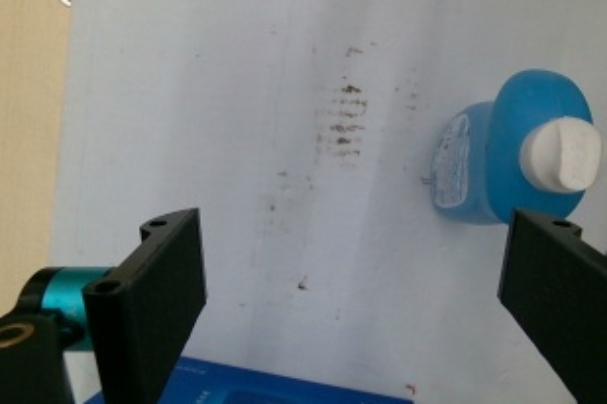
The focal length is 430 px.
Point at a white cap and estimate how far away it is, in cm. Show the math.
Position in the image: (560, 155)
Edge pixels: (561, 118), (561, 191)
Size in the image = 191 − 118 = 73 px
True size ≈ 3.1 cm
Depth = focal length × true size ÷ size in the image = 430 × 3.1 ÷ 73 = 18.3 cm
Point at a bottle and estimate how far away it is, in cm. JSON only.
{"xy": [517, 155], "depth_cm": 20.1}
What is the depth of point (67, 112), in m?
0.40
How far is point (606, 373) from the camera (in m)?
0.07
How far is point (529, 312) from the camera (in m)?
0.10
